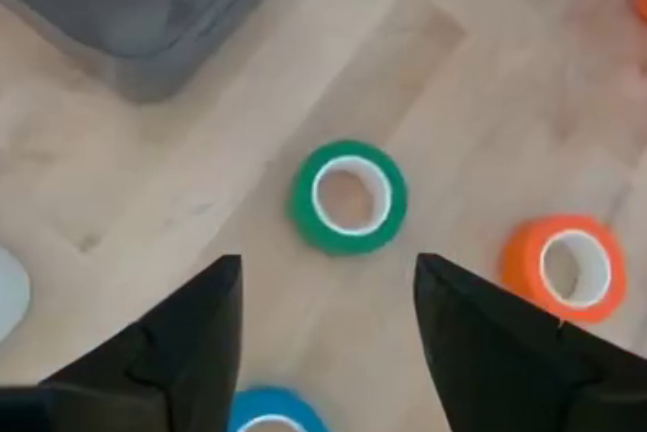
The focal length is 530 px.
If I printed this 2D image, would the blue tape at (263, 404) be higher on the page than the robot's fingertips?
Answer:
No
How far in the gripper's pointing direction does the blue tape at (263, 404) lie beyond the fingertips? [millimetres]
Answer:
Approx. 104 millimetres
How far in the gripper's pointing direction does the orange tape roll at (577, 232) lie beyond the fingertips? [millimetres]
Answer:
Approx. 173 millimetres
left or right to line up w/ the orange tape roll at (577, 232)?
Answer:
Right
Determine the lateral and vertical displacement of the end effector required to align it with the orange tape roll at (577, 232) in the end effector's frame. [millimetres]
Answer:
Right 158 millimetres; down 74 millimetres
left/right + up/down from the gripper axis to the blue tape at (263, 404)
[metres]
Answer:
Left 0.017 metres; down 0.132 metres
